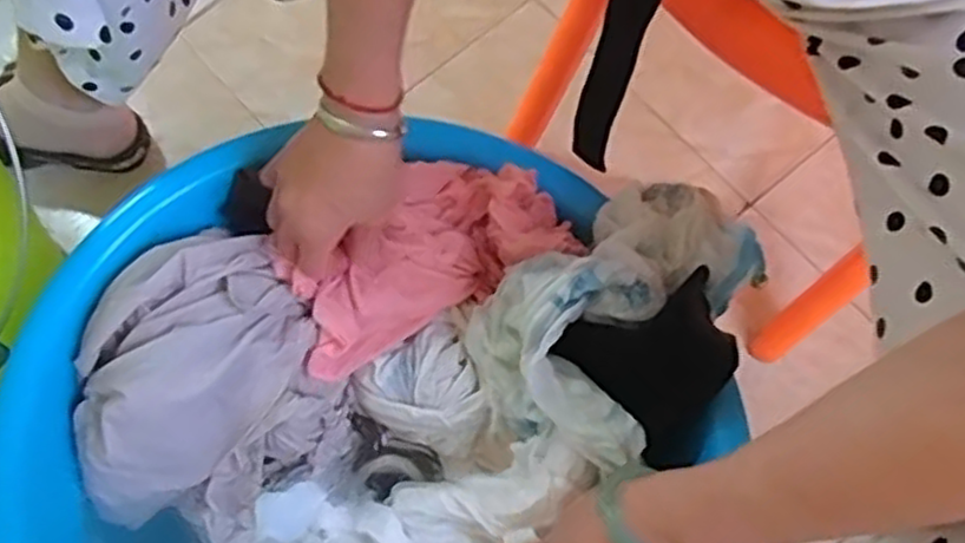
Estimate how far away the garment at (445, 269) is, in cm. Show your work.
Edges: (307, 371), (572, 231)
Actual span: about 20.8 cm
Span in the image = sqrt((572 - 307)^2 + (371 - 231)^2) = 300 px
Focal length: about 800 px
Depth = focal length * actual span / span in the image = 800 * 20.8 / 300 = 55.5 cm
